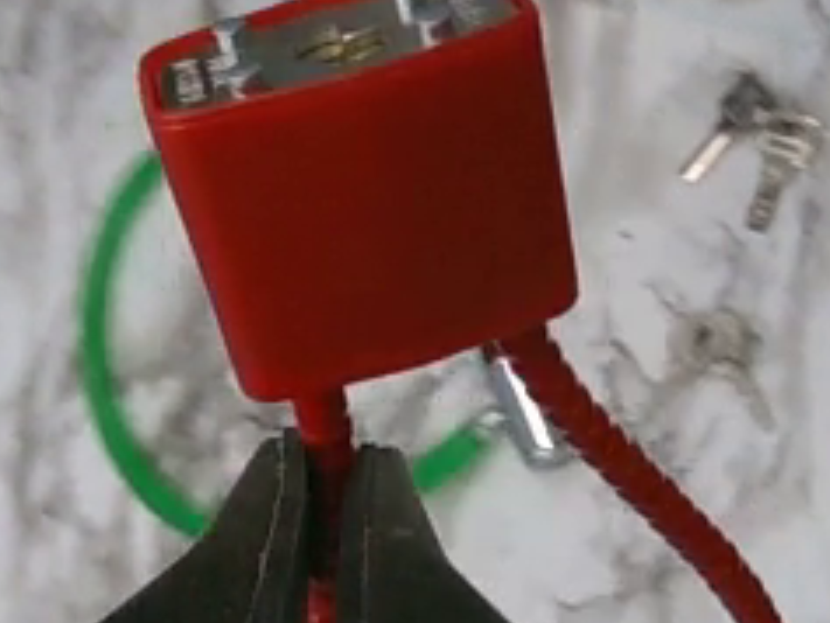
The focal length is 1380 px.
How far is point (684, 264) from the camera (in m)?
0.47
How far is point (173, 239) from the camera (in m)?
0.61
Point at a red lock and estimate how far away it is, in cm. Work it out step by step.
Position in the image: (358, 134)
Edges: (190, 234), (551, 122)
Apparent size = sqrt((551 - 190)**2 + (234 - 122)**2) = 378 px
Actual size ~ 3.2 cm
Depth = focal length * actual size / apparent size = 1380 * 3.2 / 378 = 11.7 cm
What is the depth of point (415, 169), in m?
0.12
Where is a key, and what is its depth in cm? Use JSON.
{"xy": [747, 99], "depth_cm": 46.5}
